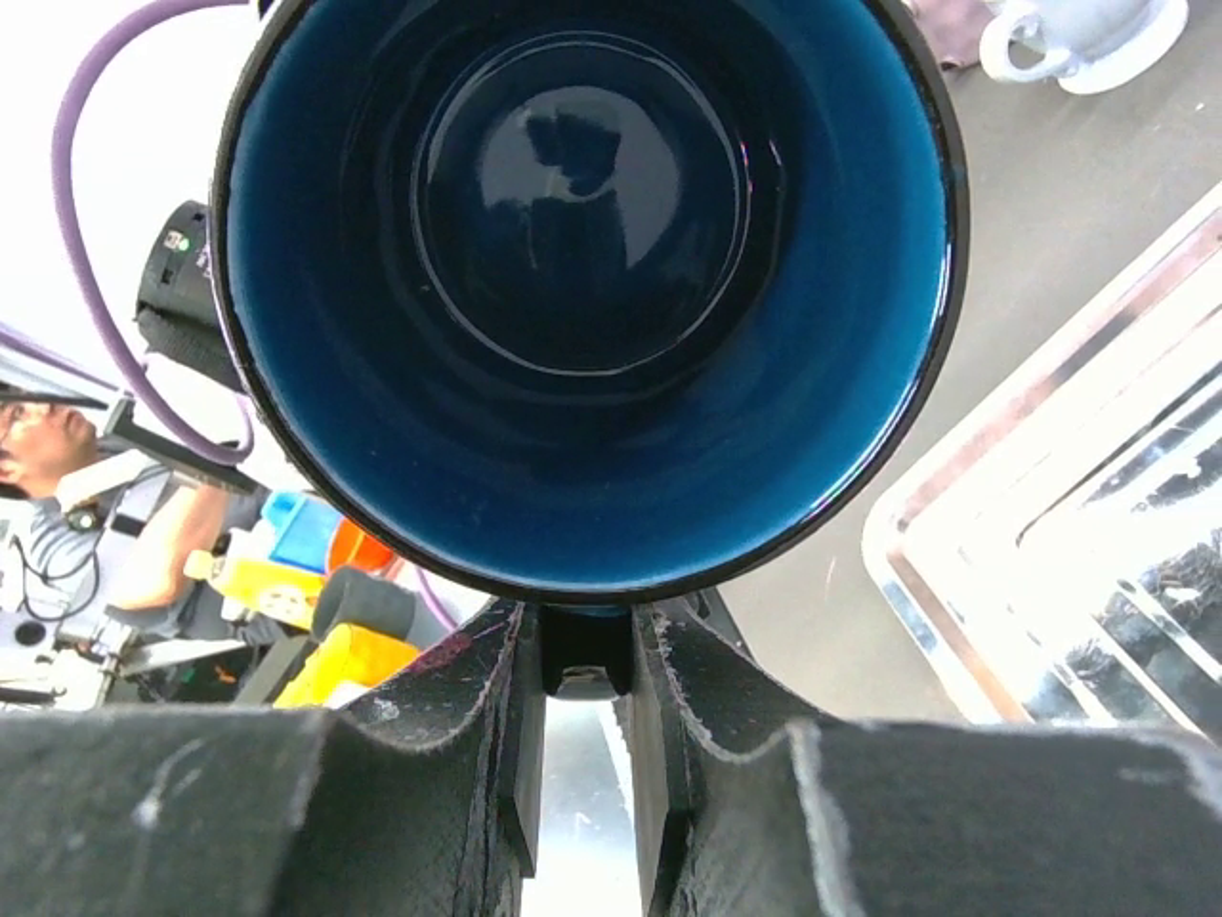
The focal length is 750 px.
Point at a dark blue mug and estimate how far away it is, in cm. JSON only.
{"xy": [592, 277], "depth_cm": 14.3}
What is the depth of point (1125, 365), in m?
0.354
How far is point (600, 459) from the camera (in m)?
0.135
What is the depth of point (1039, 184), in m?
0.434
